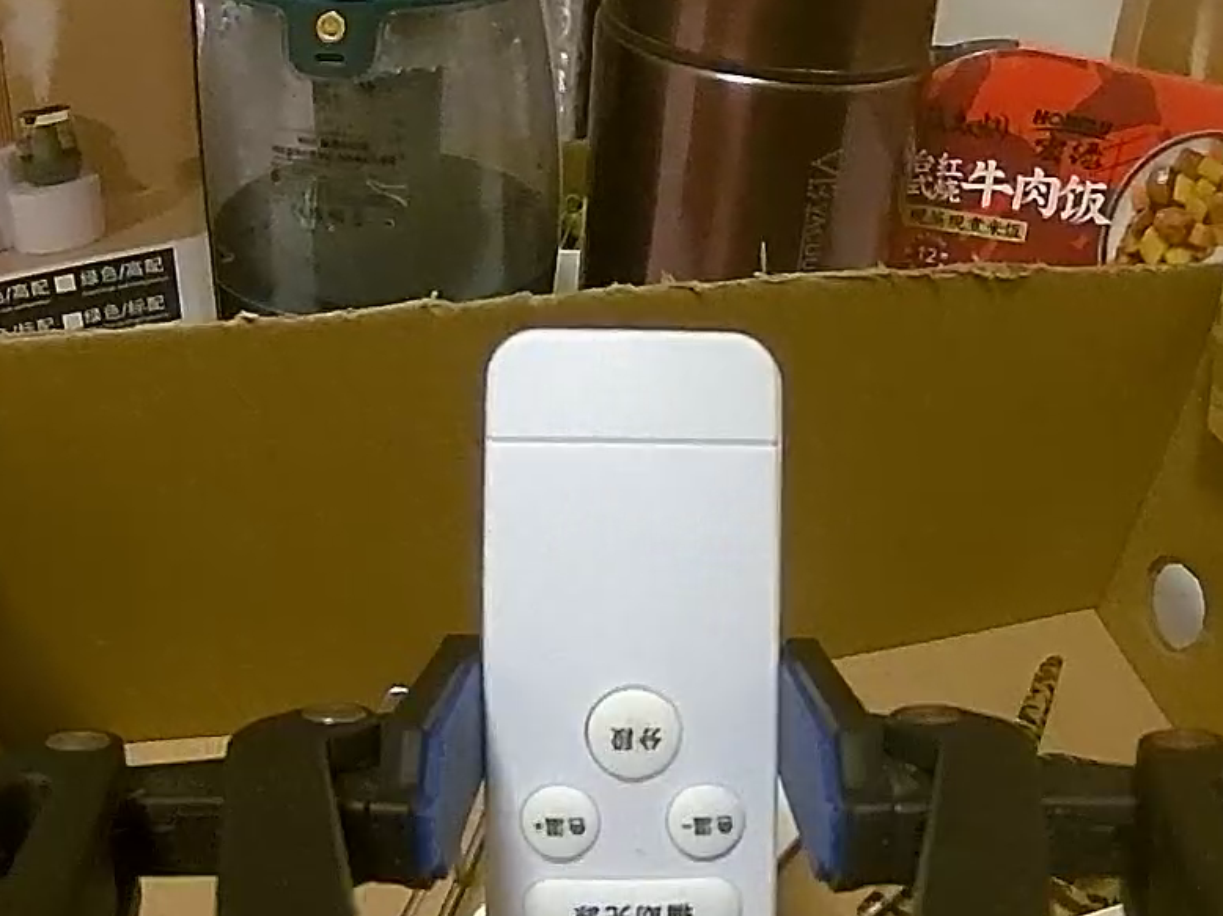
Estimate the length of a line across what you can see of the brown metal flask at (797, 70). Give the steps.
Real size ≈ 10.6 cm
Endpoints: (596, 55), (921, 80)
Size in the image = sqrt((921 - 596)^2 + (80 - 55)^2) = 326 px
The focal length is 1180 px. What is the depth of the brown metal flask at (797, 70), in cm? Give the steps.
Depth = focal length * real size / size in the image = 1180 * 10.6 / 326 = 38.4 cm
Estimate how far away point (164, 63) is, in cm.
29.1
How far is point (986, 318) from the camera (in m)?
0.27
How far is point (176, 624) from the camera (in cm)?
26.0
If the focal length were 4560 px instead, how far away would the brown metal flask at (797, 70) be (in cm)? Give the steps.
Depth = focal length * real size / size in the image = 4560 * 10.6 / 326 = 148.3 cm
